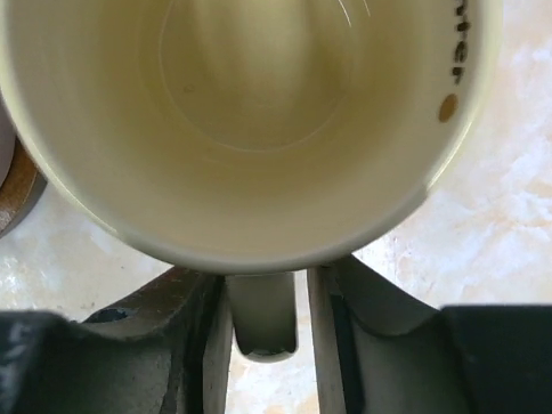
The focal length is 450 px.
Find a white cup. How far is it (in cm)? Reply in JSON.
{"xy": [210, 188], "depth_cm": 10.7}
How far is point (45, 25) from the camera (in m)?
0.082
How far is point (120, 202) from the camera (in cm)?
8.0
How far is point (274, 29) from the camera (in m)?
0.146
